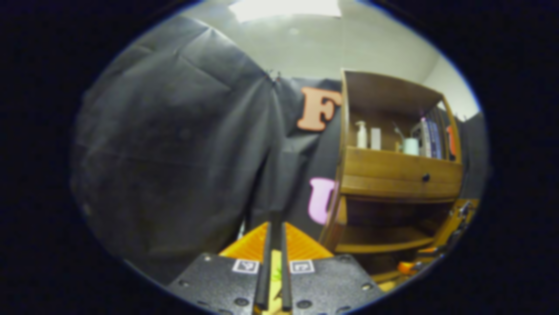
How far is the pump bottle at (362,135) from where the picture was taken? roughly 20.5in
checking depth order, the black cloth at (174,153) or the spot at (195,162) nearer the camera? the black cloth at (174,153)
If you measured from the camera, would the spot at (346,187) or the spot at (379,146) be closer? the spot at (346,187)
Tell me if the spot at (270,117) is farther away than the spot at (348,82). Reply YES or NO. YES
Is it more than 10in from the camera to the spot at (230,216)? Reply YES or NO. YES
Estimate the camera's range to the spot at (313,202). roughly 23.2in
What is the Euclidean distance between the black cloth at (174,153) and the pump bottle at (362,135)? roughly 27.1in
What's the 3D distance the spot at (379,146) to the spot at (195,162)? roughly 28.2in
